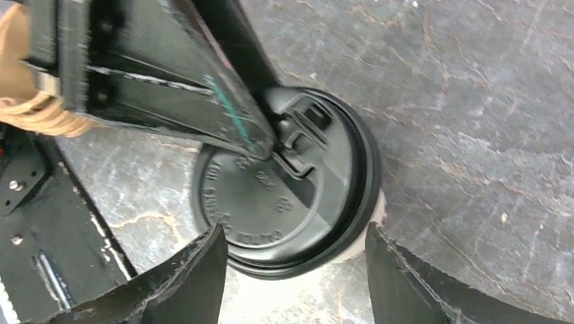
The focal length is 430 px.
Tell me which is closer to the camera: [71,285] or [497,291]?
[497,291]

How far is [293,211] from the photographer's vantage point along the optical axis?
17.8 centimetres

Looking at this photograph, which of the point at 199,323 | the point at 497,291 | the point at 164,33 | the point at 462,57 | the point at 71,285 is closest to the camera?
the point at 199,323

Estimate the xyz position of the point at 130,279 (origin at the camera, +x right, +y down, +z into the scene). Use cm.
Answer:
(-12.8, 9.7, 34.8)

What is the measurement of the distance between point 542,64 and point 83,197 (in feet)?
1.262

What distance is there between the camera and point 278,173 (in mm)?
188

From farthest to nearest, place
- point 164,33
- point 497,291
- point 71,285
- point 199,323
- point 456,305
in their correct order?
1. point 71,285
2. point 497,291
3. point 164,33
4. point 199,323
5. point 456,305

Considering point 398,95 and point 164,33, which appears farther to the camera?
point 398,95

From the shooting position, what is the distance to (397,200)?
0.280 m

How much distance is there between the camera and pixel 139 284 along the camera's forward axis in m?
0.094

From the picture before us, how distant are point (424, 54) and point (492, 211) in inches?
4.67

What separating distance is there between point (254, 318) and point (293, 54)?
0.669ft

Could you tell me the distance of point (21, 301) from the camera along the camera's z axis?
38.4cm

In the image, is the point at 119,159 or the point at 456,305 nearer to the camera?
the point at 456,305

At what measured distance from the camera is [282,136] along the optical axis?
0.191m

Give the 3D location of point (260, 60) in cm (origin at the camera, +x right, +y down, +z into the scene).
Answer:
(-1.3, -4.9, 21.3)

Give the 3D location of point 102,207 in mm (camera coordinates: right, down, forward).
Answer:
(-164, 41, 381)

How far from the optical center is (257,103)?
19.8cm

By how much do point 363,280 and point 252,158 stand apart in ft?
0.429

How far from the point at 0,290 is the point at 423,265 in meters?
0.434

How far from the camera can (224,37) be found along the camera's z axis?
210 millimetres

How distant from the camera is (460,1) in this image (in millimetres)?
301

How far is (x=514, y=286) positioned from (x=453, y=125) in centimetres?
10.7
